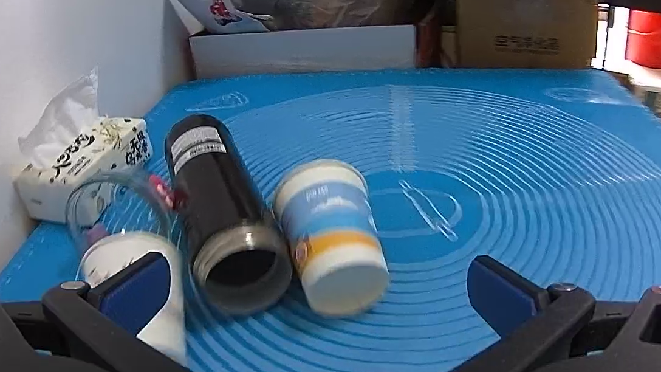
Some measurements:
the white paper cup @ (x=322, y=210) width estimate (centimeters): 5.3
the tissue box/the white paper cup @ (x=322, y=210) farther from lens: tissue box
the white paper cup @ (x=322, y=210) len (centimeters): 10.4
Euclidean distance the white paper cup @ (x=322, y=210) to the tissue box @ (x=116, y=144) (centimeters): 24.4
